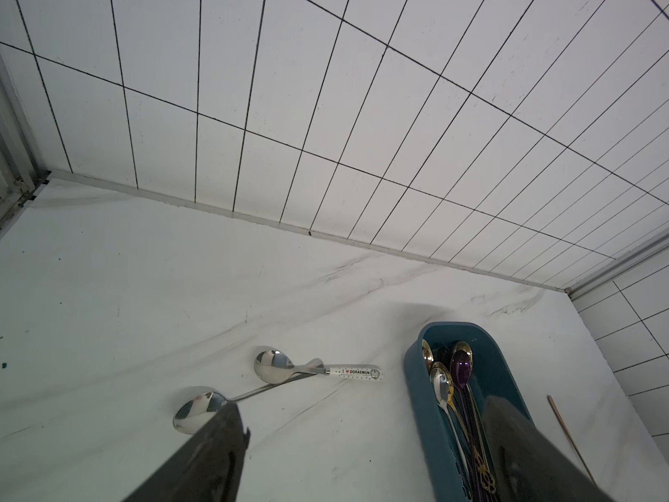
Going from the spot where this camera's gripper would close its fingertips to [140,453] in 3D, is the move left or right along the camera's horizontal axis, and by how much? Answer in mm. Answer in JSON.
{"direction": "left", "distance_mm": 185}

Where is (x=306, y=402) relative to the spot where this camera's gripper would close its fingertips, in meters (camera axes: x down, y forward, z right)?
(0.123, 0.254, -0.041)

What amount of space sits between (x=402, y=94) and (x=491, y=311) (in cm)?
46.1

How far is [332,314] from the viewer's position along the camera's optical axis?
43.4cm

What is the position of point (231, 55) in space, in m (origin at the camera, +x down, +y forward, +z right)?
(-0.202, 0.324, -0.112)

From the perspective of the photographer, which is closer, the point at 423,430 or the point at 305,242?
the point at 423,430

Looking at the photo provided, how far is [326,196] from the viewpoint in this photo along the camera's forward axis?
47.5 centimetres

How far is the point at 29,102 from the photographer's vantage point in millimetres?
362

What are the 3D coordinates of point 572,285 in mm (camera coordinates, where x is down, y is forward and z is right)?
(91, 743, 675)

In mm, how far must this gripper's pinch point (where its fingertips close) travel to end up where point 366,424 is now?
309

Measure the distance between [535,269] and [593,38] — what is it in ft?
1.648

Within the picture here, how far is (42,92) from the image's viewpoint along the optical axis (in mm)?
354

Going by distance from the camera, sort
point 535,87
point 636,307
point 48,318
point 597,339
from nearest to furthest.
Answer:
point 48,318, point 535,87, point 636,307, point 597,339

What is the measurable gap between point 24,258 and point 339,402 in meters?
0.385

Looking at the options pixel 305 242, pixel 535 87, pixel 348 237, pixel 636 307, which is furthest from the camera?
pixel 636 307

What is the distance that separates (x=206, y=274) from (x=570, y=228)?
2.321 ft

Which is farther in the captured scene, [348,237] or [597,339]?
[597,339]

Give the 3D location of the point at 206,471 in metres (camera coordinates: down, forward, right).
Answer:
(0.056, 0.079, -0.034)

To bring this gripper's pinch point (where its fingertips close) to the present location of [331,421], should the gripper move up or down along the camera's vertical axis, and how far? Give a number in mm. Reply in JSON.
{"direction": "down", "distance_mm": 145}

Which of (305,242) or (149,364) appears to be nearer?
(149,364)

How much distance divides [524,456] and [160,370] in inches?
13.78

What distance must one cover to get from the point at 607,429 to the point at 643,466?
0.274 feet

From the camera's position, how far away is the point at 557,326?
2.123 ft

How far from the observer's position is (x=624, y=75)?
13.67 inches

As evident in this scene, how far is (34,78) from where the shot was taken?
1.129 ft

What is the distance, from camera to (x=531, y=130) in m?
0.402

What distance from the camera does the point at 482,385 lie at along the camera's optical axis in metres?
0.436
